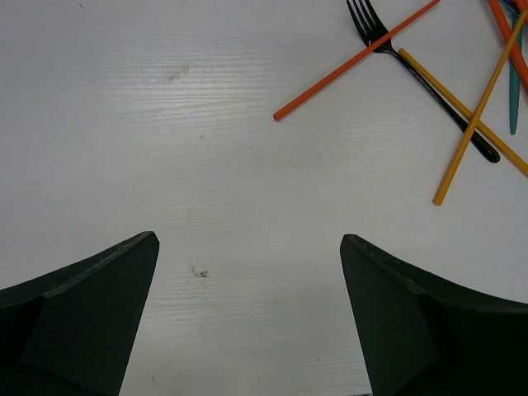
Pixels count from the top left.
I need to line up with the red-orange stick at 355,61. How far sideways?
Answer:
Right by 0.092 metres.
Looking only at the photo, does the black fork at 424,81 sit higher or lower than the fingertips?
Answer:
Higher.
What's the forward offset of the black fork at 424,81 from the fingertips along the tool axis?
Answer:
0.196 metres.
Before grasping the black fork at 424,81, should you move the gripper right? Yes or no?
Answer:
Yes.
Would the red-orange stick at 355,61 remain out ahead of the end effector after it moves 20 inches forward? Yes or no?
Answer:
No.
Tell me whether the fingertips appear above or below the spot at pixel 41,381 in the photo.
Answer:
Above.
